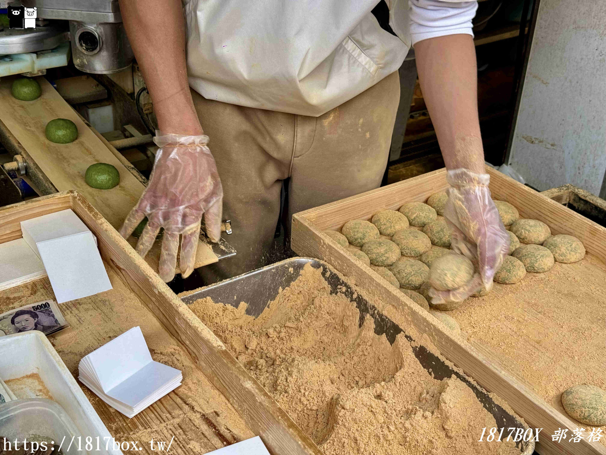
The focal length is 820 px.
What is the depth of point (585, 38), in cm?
179.0
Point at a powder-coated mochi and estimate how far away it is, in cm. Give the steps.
Location: (450, 272)
Endpoints: (429, 279), (473, 264)
Size in pixels = √((473 - 429)² + (279 - 264)²) = 46 px
Physical size ≈ 6.2 cm
Depth = focal length · physical size / size in pixels = 820 · 6.2 / 46 = 110.5 cm
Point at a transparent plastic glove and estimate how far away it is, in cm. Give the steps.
Location: (178, 201)
Endpoints: (165, 280), (190, 136)
Size in pixels = √((190 - 165)² + (280 - 136)²) = 146 px
Physical size ≈ 19.5 cm
Depth = focal length · physical size / size in pixels = 820 · 19.5 / 146 = 109.5 cm
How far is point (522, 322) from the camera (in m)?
1.165
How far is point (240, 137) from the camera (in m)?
1.274
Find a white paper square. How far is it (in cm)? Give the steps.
Location: (52, 227)
Endpoints: (22, 233), (83, 222)
Size in pixels = √((83 - 22)² + (233 - 222)²) = 62 px
Physical size ≈ 8.0 cm
Depth = focal length · physical size / size in pixels = 820 · 8.0 / 62 = 105.8 cm
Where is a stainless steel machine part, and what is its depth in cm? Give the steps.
Location: (100, 47)
Endpoints: (69, 34), (132, 59)
Size in pixels = √((132 - 69)² + (59 - 34)²) = 68 px
Physical size ≈ 10.8 cm
Depth = focal length · physical size / size in pixels = 820 · 10.8 / 68 = 130.2 cm
